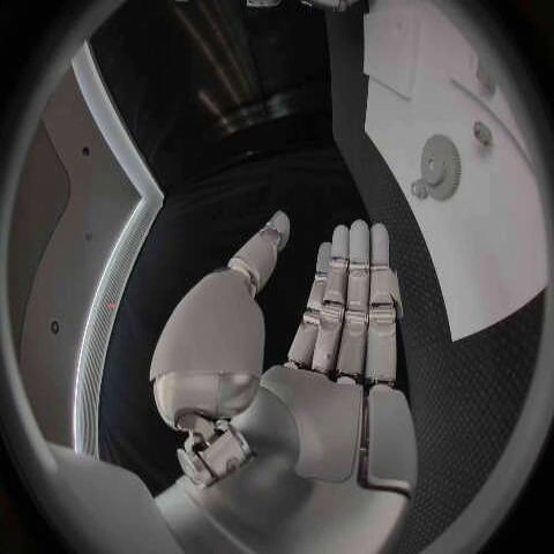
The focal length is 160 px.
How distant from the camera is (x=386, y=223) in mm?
251

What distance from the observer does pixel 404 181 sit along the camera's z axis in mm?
163

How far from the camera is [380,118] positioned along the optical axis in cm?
17.7
